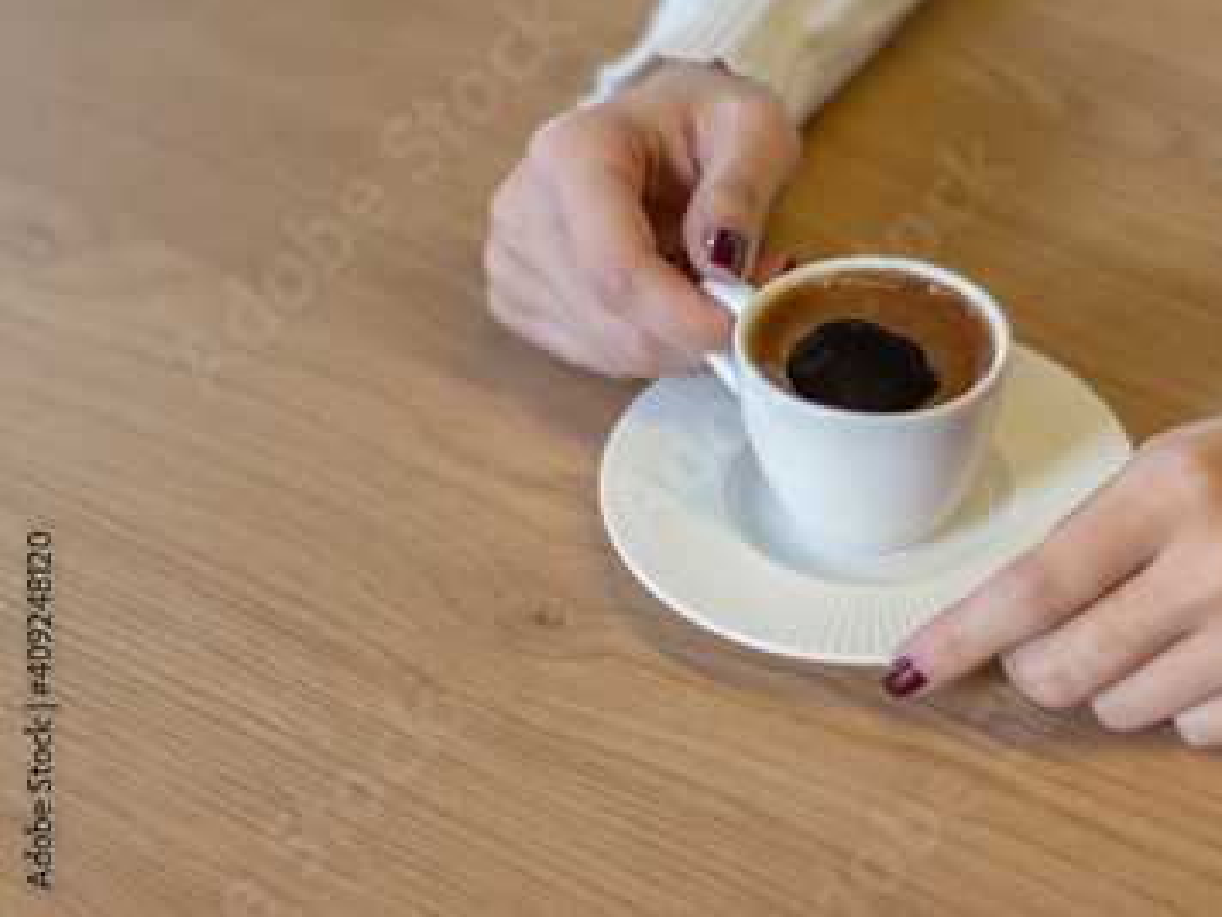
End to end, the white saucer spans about 0.122 m.
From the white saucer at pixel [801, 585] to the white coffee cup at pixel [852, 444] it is 0.038 m.
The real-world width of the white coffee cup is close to 0.068 m.
